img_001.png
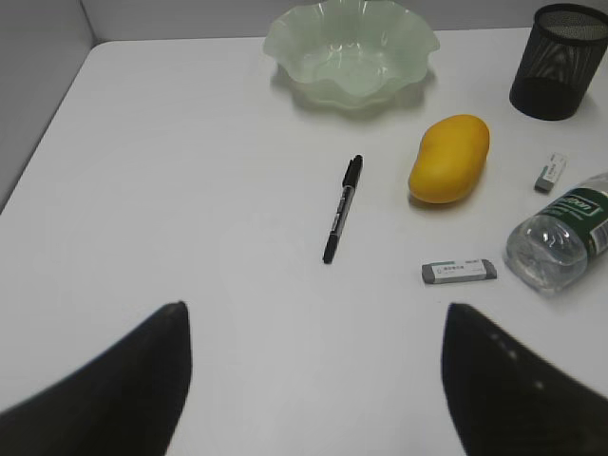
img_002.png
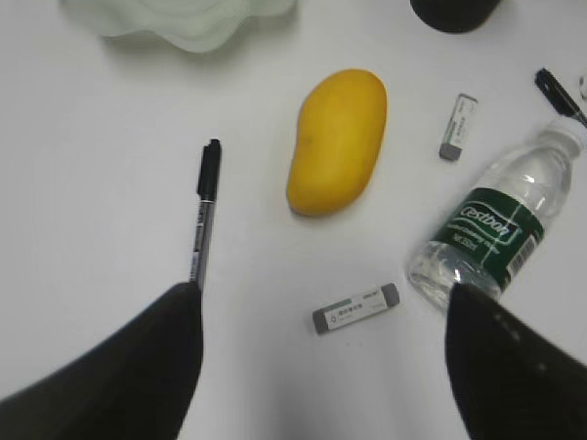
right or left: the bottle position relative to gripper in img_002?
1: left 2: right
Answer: 2
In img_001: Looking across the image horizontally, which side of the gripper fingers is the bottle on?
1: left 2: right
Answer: 2
